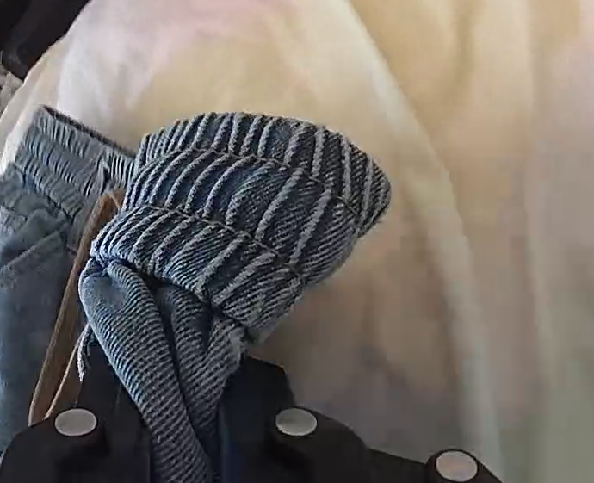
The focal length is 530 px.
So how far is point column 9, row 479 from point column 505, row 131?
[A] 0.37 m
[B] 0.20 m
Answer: [B]
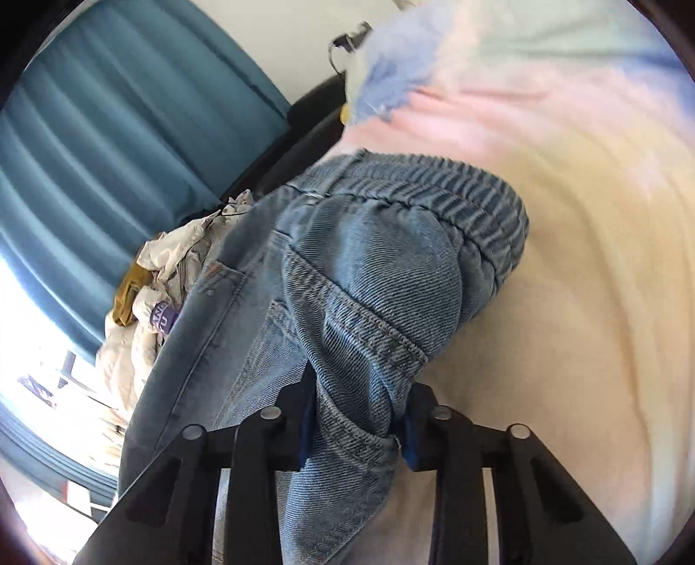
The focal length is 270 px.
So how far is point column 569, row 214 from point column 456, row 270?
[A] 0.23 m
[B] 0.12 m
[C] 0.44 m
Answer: [B]
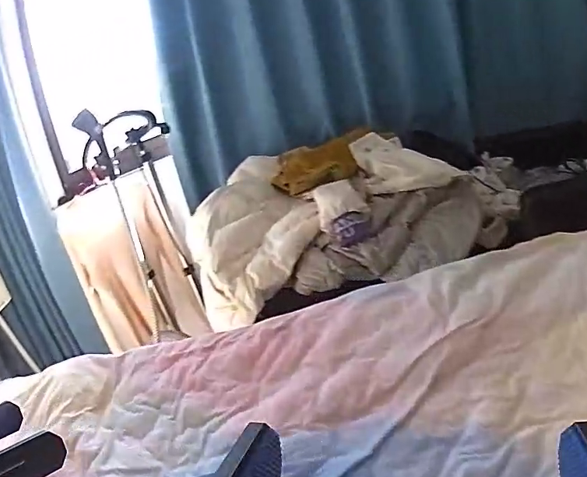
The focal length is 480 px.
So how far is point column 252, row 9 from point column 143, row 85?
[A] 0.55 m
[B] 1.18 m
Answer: [A]
